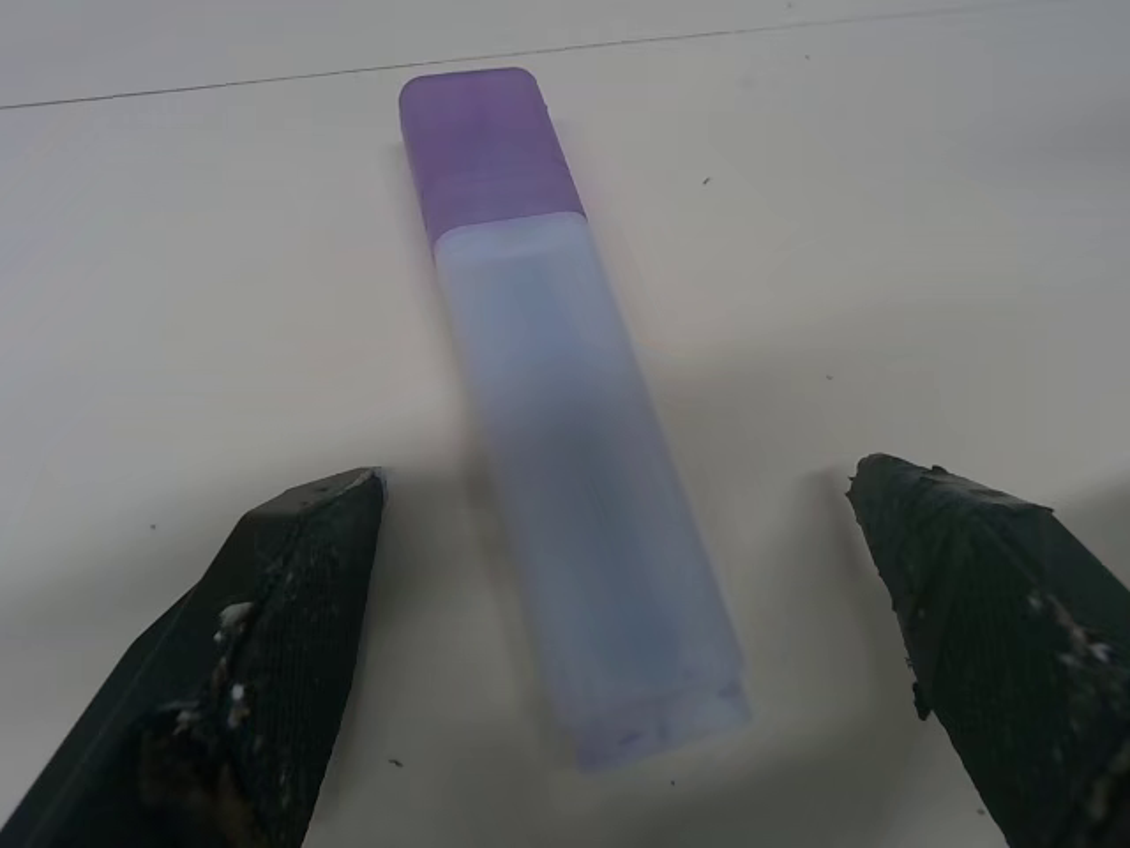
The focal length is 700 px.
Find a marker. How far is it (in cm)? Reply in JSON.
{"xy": [565, 476], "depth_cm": 9.7}
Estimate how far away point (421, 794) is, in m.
0.09
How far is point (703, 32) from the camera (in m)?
0.17
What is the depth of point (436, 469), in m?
0.11
